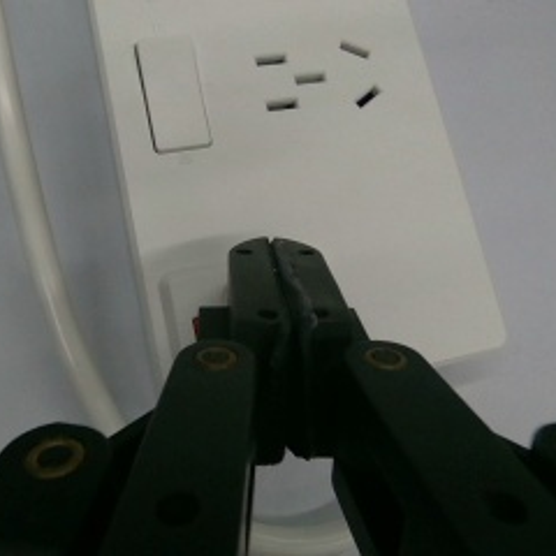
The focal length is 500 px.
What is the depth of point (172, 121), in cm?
12.0
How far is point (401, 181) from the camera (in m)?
0.12
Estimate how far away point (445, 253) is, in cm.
12.3
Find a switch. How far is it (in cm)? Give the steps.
Pixel: (165, 52)
Opposite edges: (147, 98), (199, 88)
Apparent span = sqrt((199 - 147)**2 + (98 - 88)**2) = 53 px
Actual span ~ 1.3 cm
Depth = focal length * actual span / apparent span = 500 * 1.3 / 53 = 12.3 cm
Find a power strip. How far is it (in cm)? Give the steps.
Pixel: (279, 126)
Opposite edges: (125, 206), (451, 150)
Apparent span = sqrt((451 - 125)**2 + (206 - 150)**2) = 331 px
Actual span ~ 8.3 cm
Depth = focal length * actual span / apparent span = 500 * 8.3 / 331 = 12.5 cm
